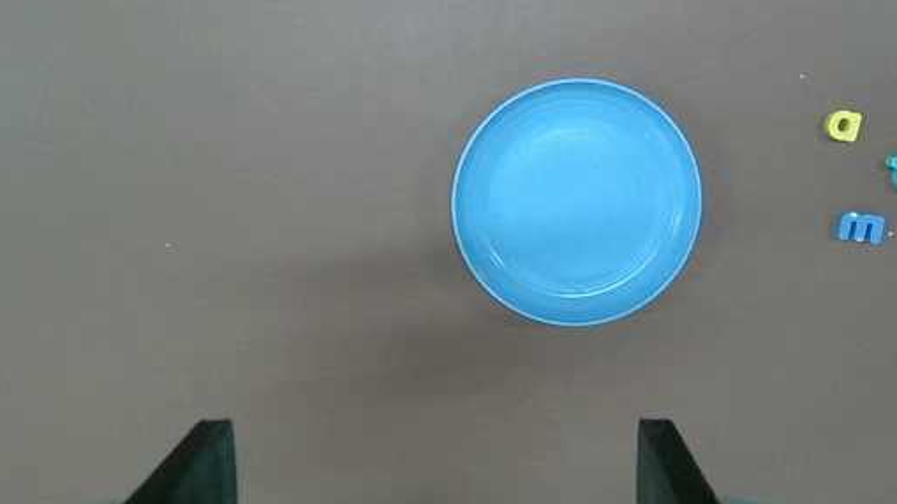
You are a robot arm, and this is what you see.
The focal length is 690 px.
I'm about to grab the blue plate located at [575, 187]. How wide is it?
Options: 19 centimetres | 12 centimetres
19 centimetres
